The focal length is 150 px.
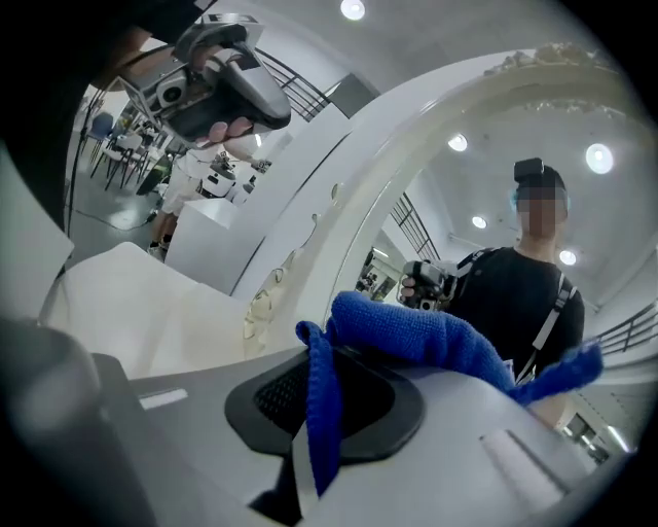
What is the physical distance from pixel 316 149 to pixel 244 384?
125.5 cm

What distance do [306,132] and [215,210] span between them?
3.065 feet

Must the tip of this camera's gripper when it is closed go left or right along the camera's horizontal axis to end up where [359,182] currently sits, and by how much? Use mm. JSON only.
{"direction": "right", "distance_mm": 48}

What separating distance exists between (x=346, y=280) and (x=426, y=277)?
0.482 ft

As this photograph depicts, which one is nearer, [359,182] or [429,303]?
[359,182]

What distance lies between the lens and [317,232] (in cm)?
20.3

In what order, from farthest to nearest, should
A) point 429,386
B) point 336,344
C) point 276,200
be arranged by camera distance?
point 276,200 > point 336,344 > point 429,386

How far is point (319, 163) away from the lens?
0.989 m

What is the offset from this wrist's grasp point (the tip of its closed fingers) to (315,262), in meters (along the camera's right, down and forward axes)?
(-0.007, -0.058, 0.064)

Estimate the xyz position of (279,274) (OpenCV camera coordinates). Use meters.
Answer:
(-0.087, 0.013, 0.269)

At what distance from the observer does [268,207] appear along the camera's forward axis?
39.78 inches

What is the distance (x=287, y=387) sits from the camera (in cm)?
6.7

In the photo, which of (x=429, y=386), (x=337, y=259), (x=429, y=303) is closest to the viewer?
(x=429, y=386)

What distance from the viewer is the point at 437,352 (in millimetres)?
67

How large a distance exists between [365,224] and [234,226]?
1074mm

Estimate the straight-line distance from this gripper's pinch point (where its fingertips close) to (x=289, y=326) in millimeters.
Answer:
57

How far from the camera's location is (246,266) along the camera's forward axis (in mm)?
1090

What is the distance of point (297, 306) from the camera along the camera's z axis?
0.511ft

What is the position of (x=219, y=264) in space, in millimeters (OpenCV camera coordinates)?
(-798, -24, 1012)

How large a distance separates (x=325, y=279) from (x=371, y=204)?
0.377 feet

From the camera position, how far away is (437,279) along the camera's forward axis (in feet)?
0.782

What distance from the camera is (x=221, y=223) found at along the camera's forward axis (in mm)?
965

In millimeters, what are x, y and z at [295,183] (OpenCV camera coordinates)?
(-227, -586, 1004)

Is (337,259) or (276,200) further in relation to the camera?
(276,200)

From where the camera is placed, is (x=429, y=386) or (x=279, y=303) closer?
(x=429, y=386)

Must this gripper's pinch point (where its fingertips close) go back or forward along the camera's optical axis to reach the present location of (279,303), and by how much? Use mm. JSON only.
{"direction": "forward", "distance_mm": 93}
